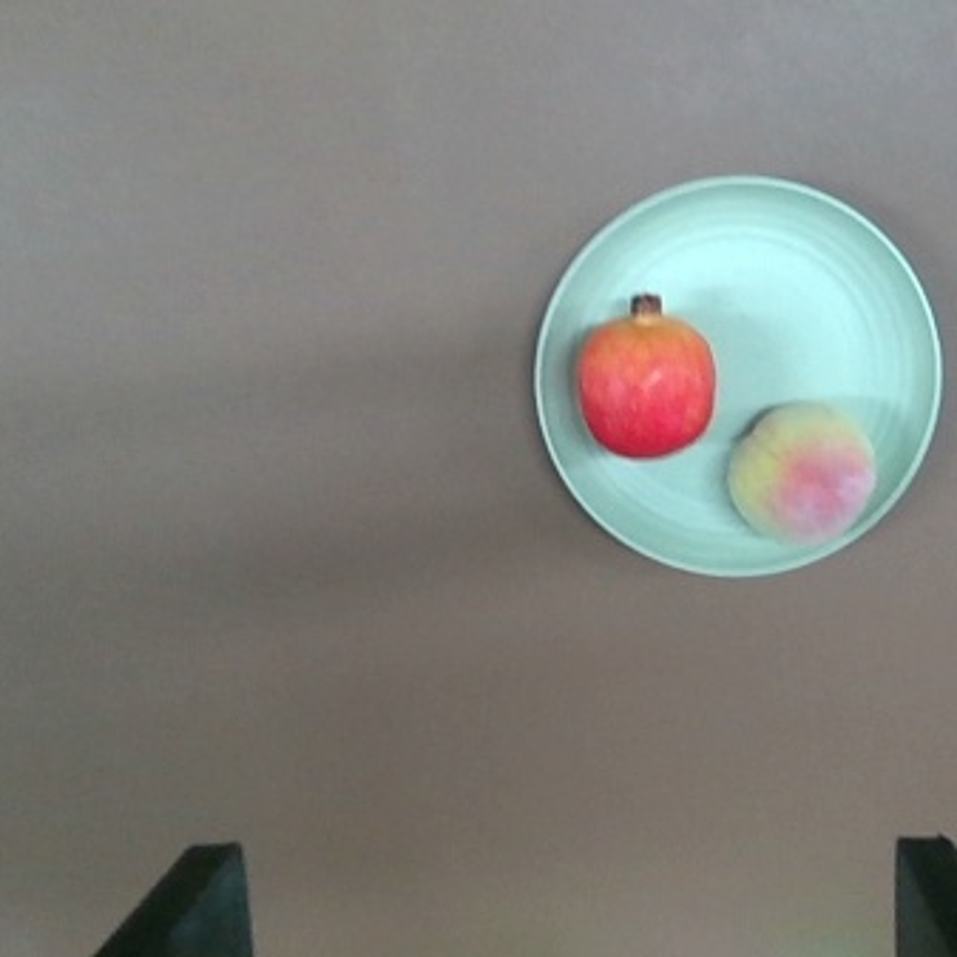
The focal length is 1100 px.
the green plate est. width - 0.23m
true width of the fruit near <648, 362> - 0.07m
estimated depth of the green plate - 0.62m
